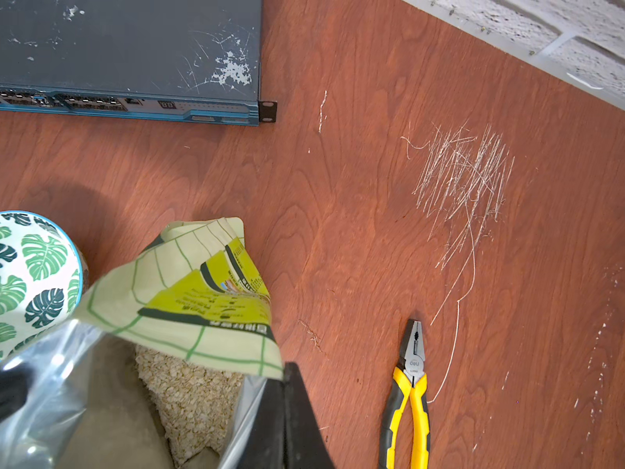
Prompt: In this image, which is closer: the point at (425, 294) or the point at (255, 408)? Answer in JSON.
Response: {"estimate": "point at (255, 408)"}

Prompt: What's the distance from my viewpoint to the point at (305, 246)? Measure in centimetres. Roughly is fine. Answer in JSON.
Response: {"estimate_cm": 31}

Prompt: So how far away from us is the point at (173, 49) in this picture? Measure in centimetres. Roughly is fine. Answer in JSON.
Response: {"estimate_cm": 26}

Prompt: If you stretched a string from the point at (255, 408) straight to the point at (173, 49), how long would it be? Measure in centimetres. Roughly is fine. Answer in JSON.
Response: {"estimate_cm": 33}

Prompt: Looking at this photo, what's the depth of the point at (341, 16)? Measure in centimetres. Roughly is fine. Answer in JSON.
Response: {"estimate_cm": 35}

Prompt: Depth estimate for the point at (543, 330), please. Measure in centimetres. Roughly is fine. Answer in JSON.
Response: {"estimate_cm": 36}

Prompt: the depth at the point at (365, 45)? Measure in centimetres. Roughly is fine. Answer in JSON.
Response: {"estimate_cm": 36}

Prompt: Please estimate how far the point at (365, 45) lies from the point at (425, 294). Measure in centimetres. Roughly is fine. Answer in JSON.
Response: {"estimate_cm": 31}

